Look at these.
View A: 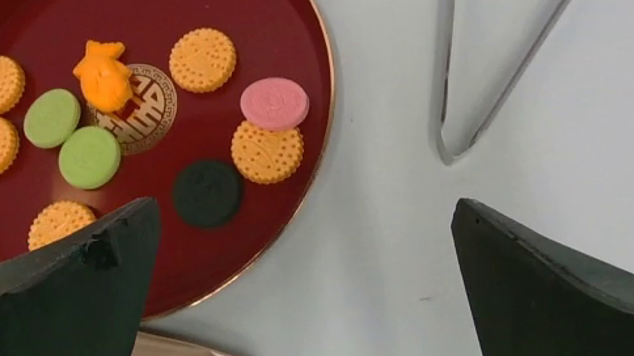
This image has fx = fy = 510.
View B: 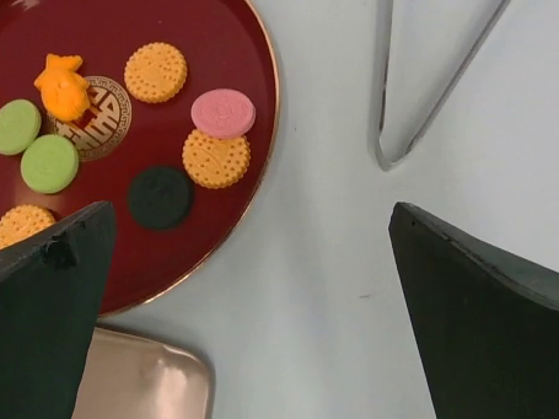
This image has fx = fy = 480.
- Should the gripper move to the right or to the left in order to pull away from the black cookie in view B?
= right
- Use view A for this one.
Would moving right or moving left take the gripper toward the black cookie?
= left
